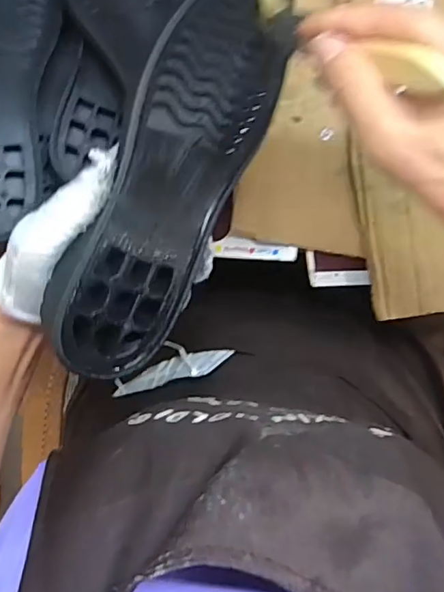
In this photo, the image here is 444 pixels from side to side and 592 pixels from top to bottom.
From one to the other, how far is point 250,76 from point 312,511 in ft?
0.72

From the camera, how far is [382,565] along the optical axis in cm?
21.9

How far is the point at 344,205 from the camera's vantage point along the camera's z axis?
399mm

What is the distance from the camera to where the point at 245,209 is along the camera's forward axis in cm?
40.0

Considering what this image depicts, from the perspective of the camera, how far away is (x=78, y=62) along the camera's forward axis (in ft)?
1.15

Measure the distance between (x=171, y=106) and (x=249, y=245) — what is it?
183 millimetres

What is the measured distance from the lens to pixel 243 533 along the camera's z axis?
0.645ft

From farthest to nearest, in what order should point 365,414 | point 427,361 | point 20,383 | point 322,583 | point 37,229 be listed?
point 427,361 → point 365,414 → point 20,383 → point 37,229 → point 322,583

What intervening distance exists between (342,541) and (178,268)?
140 mm

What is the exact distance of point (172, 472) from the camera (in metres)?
0.24

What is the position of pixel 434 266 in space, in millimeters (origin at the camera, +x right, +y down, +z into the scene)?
(161, -25, 403)

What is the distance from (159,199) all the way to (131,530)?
5.82 inches

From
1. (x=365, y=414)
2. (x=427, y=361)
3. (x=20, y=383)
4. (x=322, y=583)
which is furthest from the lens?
(x=427, y=361)

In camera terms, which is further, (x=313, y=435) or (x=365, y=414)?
(x=365, y=414)

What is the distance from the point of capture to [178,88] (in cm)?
24.9

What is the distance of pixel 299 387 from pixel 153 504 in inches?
7.81

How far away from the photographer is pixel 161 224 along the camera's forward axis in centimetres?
25.8

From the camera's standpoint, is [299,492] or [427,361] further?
[427,361]

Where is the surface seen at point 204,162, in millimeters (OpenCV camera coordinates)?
(-10, -72, 268)

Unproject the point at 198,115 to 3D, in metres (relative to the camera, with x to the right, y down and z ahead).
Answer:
(-0.013, -0.097, 0.261)

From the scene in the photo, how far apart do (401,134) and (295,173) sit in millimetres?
179

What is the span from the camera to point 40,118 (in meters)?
0.34

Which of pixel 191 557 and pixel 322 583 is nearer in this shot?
pixel 191 557
